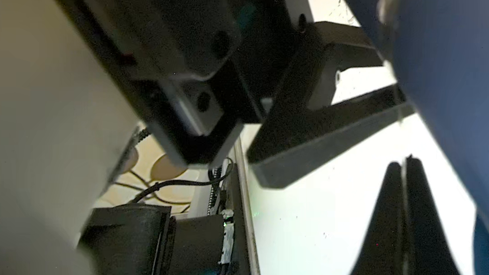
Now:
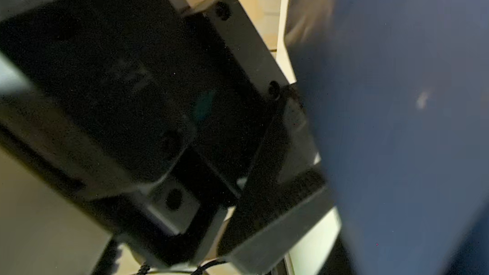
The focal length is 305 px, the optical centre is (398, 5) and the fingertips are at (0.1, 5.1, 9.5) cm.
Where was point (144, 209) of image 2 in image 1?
[175, 104]
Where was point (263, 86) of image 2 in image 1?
[295, 16]
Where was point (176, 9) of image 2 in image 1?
out of view
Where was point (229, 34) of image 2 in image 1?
out of view
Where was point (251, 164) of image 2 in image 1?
[276, 87]
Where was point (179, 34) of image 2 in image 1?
out of view
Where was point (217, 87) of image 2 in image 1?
[254, 4]
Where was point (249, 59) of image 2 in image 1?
out of view
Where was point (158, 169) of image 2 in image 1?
[209, 64]
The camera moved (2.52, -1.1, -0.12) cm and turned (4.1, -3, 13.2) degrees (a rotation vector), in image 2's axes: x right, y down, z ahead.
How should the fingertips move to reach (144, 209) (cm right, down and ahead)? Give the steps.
Match in image 1: (175, 104)
Lens distortion: small
Without the rotation = (175, 104) rotated by (-4.1, 3, -13.2) degrees = (222, 172)
Parallax in x = 222 - 144 = 78 px
Pixels from centre = 222 - 398 = -176 px
Depth = (focal length * move right - pixels from centre * move ahead) / parallax = (305 * 2.52 - (-176) * (-0.12)) / 78 = (768.6 - 21.12) / 78 = 747.48 / 78 = 9.6 cm
Right of the camera ≈ -8.0 cm
Down from the camera ≈ 6.0 cm
From the fingertips = (right, down, depth) - fingertips = (-8.0, 6.0, 9.6) - (0.1, 5.1, 9.5) = (-8.1, 0.9, 0.1) cm
Between the fingers? no
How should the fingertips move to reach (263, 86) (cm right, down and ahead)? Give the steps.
Match in image 1: (295, 16)
Lens distortion: small
Without the rotation = (295, 16) rotated by (-4.1, 3, -13.2) degrees = (319, 59)
Parallax in x = 319 - 263 = 56 px
Pixels from centre = 319 - 398 = -79 px
Depth = (focal length * move right - pixels from centre * move ahead) / parallax = (305 * 2.52 - (-79) * (-0.12)) / 56 = (768.6 - 9.48) / 56 = 759.12 / 56 = 13.6 cm
Right of the camera ≈ -6.0 cm
Down from the camera ≈ 3.4 cm
From the fingertips = (right, down, depth) - fingertips = (-6.0, 3.4, 13.6) - (0.1, 5.1, 9.5) = (-6.1, -1.7, 4.1) cm
Between the fingers? no
